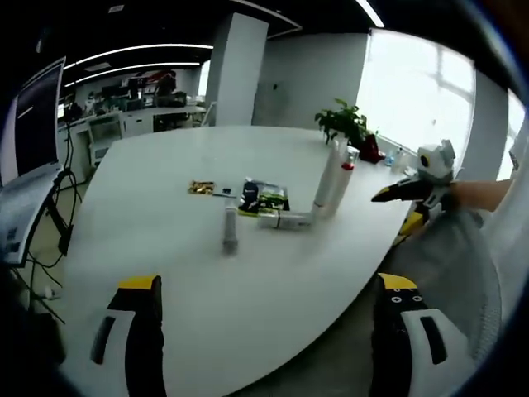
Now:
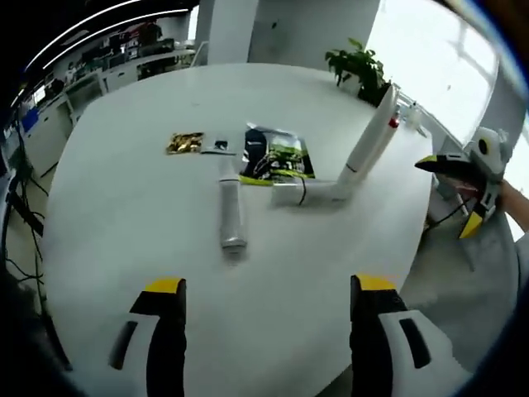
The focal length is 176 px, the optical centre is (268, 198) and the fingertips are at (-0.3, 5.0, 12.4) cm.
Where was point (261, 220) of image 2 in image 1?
[250, 237]
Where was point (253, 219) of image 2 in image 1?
[244, 236]
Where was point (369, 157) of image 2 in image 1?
[329, 195]
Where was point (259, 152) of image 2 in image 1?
[252, 197]
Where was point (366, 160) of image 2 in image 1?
[328, 197]
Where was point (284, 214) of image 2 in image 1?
[266, 233]
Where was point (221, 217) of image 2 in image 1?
[223, 232]
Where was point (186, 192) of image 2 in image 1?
[201, 216]
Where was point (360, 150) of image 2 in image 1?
[322, 190]
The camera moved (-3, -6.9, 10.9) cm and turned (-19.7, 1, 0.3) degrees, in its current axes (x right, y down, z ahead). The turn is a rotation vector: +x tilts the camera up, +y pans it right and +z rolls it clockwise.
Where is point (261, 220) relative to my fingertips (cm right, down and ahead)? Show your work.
Match in image 1: (250, 237)
Lens distortion: small
Without the rotation = (250, 237) rotated by (19.7, -1, -0.3) degrees = (247, 176)
Parallax in y = 176 - 220 = -44 px
Pixels from centre = 176 - 198 = -22 px
Depth = (focal length * move down - pixels from centre * move ahead) / parallax = (176 * (-6.9) - (-22) * 10.9) / (-44) = (-1214.4 - (-239.8)) / (-44) = -974.6 / (-44) = 22.2 cm
Right of the camera = (x - centre x) * depth / focal length = (261 - 268) * 22.2 / 176 = -0.9 cm
Down from the camera = (y - centre y) * depth / focal length = (220 - 198) * 22.2 / 176 = 2.8 cm
From the fingertips = (right, down, depth) - fingertips = (-0.9, 2.8, 22.2) - (-0.3, 5.0, 12.4) = (-0.6, -2.2, 9.8) cm
Between the fingers? no
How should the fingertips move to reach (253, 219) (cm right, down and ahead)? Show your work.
Match in image 1: (244, 236)
Lens distortion: small
Without the rotation = (244, 236) rotated by (19.7, -1, -0.3) degrees = (241, 175)
Parallax in y = 175 - 219 = -44 px
Pixels from centre = 175 - 198 = -23 px
Depth = (focal length * move down - pixels from centre * move ahead) / parallax = (176 * (-6.9) - (-23) * 10.9) / (-44) = (-1214.4 - (-250.7)) / (-44) = -963.7 / (-44) = 21.9 cm
Right of the camera = (x - centre x) * depth / focal length = (253 - 268) * 21.9 / 176 = -1.9 cm
Down from the camera = (y - centre y) * depth / focal length = (219 - 198) * 21.9 / 176 = 2.6 cm
From the fingertips = (right, down, depth) - fingertips = (-1.9, 2.6, 21.9) - (-0.3, 5.0, 12.4) = (-1.6, -2.4, 9.5) cm
Between the fingers? no
